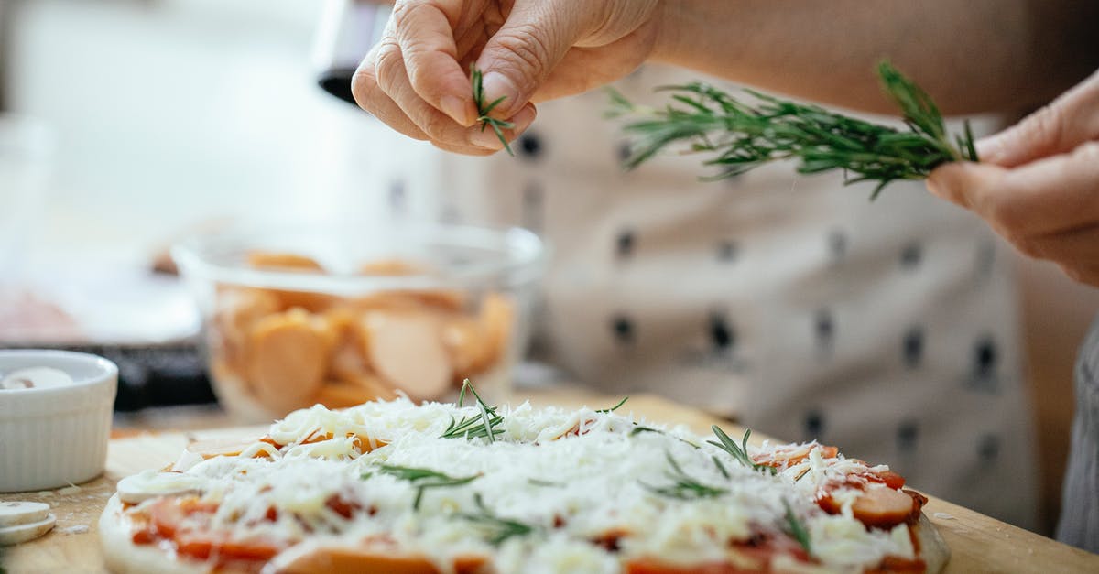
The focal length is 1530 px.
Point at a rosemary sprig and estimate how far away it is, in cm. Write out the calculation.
Location: (799, 135)
Endpoints: (614, 114), (971, 144)
Size in the image = √((971 − 614)² + (144 − 114)²) = 358 px
Actual size ≈ 13.4 cm
Depth = focal length × actual size ÷ size in the image = 1530 × 13.4 ÷ 358 = 57.3 cm
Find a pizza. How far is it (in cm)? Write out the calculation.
Location: (515, 496)
Endpoints: (119, 496), (923, 503)
Size in the image = √((923 − 119)² + (503 − 496)²) = 804 px
Actual size ≈ 25.6 cm
Depth = focal length × actual size ÷ size in the image = 1530 × 25.6 ÷ 804 = 48.7 cm
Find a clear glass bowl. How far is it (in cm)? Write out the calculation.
Location: (359, 313)
Endpoints: (204, 320), (531, 304)
Size in the image = √((531 − 204)² + (320 − 304)²) = 327 px
Actual size ≈ 15.5 cm
Depth = focal length × actual size ÷ size in the image = 1530 × 15.5 ÷ 327 = 72.5 cm
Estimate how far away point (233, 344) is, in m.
0.71
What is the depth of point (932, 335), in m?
0.86
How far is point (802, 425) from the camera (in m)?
0.87
